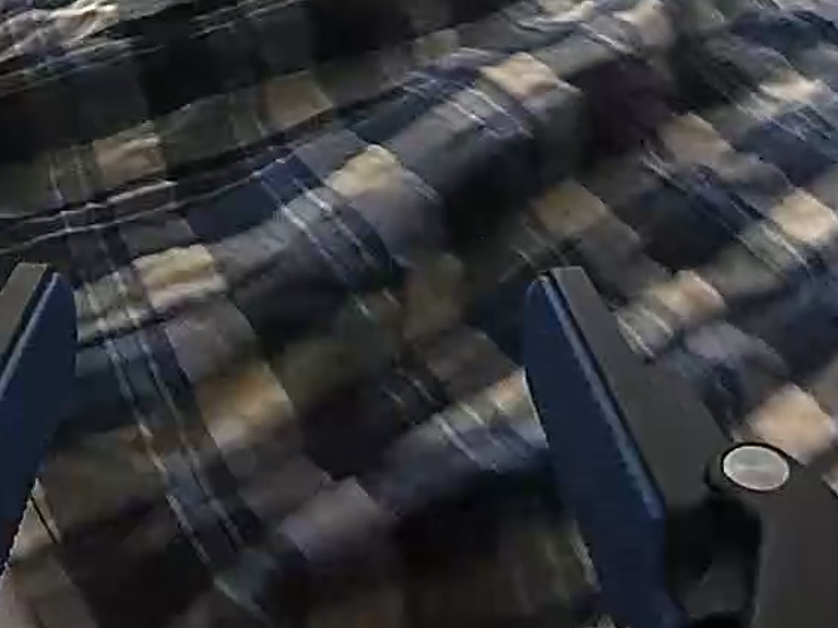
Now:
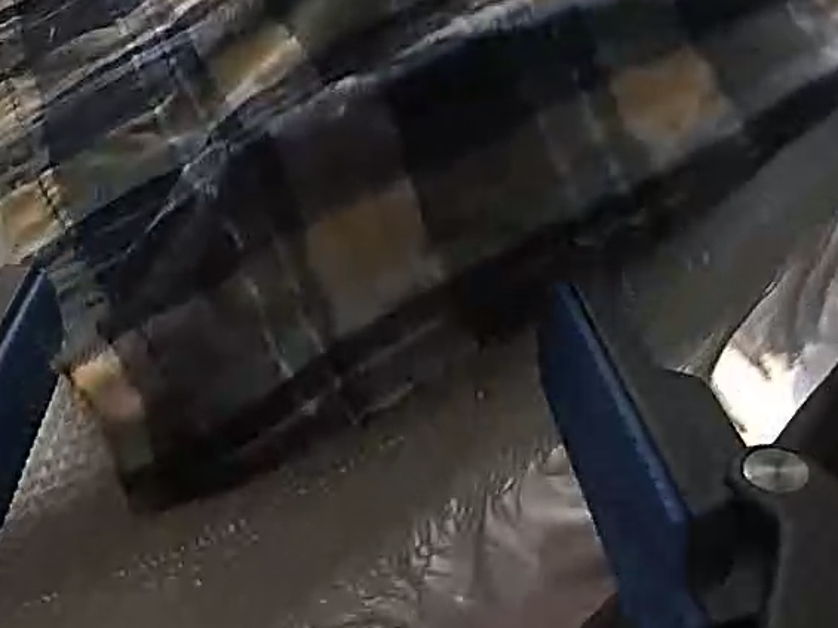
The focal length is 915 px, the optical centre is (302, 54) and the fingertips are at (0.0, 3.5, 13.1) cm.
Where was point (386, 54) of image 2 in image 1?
[373, 435]
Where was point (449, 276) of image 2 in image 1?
out of view
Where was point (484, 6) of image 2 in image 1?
[459, 399]
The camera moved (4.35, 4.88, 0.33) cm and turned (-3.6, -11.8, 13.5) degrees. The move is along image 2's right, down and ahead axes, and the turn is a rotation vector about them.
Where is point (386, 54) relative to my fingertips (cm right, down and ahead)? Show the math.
Same point in image 1: (373, 435)
Lens distortion: too large to triangulate
Estimated depth: about 15.3 cm
Right of the camera = (x - centre x) * depth / focal length = (386 - 302) * 15.3 / 915 = 1.4 cm
Down from the camera = (y - centre y) * depth / focal length = (54 - 54) * 15.3 / 915 = 0.0 cm
Offset = (right, down, depth) - fingertips = (1.4, 0.0, 15.3) - (0.0, 3.5, 13.1) = (1.4, -3.5, 2.2) cm
Is that point where the fingertips would close? no
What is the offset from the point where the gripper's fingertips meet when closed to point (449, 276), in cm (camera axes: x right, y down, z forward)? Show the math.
Same point in image 1: out of view, so can't triangulate
Estimated depth: about 11.2 cm
Right of the camera = (x - centre x) * depth / focal length = (449 - 302) * 11.2 / 915 = 1.8 cm
Down from the camera = (y - centre y) * depth / focal length = (276 - 54) * 11.2 / 915 = 2.7 cm
Offset = (right, down, depth) - fingertips = (1.8, 2.7, 11.2) - (0.0, 3.5, 13.1) = (1.8, -0.8, -1.9) cm
Is that point where the fingertips would close? maybe
